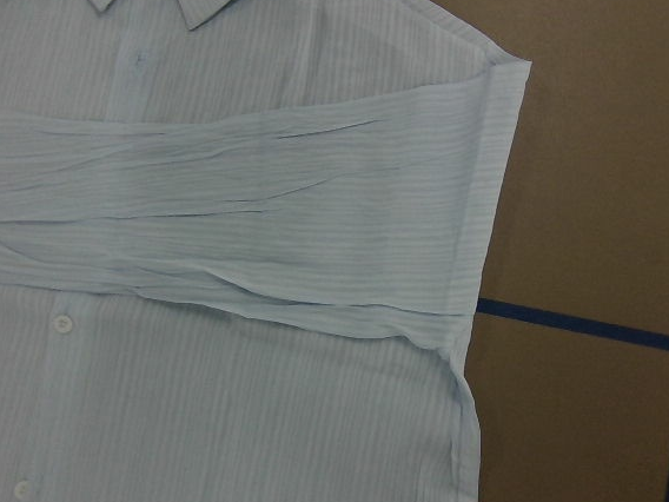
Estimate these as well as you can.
**How far back from the lens is the surface at (63,92)?**
15.1 inches.

**The surface at (174,192) closer than 20 inches to the lens?**
Yes.

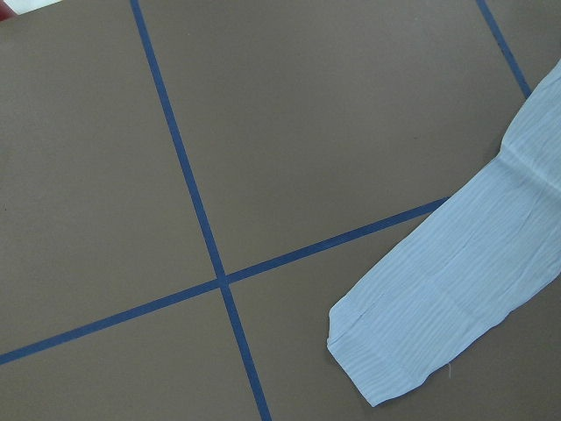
**How far back from the lens is the surface at (65,165)?**
18.4 inches.

**The surface at (505,227) closer than 7 inches to the lens?**
No.

